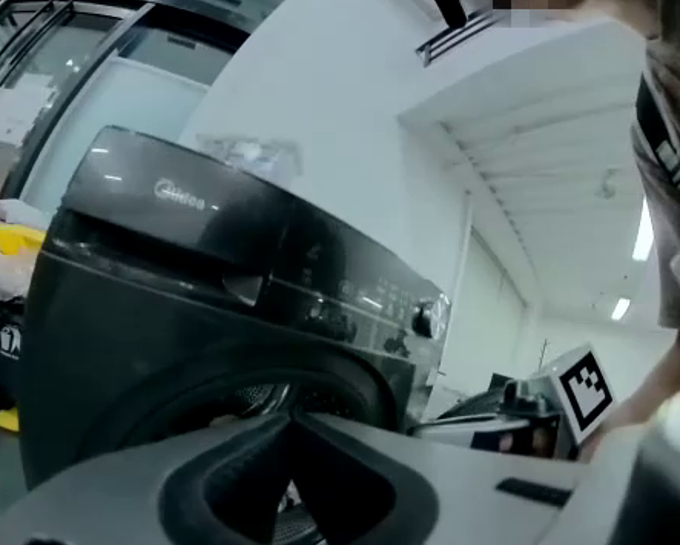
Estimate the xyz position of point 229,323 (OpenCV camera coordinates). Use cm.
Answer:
(-9.8, 4.5, 18.7)

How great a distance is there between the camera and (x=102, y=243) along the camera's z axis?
129 millimetres

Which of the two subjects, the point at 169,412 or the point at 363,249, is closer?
the point at 169,412

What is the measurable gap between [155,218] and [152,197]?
0.80 inches

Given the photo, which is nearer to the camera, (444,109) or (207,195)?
(207,195)

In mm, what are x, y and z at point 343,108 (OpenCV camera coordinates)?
(58, -1058, 1379)

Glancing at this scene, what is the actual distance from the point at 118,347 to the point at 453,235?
2381 mm

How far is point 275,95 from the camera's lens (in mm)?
1019

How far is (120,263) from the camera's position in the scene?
137mm

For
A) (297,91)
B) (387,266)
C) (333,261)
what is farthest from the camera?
(297,91)

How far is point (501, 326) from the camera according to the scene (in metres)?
3.35

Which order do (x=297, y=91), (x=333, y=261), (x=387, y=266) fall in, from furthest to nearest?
(x=297, y=91), (x=387, y=266), (x=333, y=261)

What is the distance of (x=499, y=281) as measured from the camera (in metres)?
3.25

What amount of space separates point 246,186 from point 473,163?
2.64 m

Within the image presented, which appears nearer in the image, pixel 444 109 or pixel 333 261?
pixel 333 261

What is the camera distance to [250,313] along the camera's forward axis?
200 mm

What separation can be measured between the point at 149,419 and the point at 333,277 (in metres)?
0.24

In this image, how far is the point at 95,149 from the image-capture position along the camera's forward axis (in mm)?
124

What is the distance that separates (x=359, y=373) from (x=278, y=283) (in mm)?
171

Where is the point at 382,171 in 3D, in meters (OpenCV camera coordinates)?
(0.303, -0.684, 1.561)

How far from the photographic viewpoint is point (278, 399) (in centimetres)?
23.4

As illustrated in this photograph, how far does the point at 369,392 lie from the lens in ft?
1.02

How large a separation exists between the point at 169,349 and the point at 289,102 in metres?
1.38
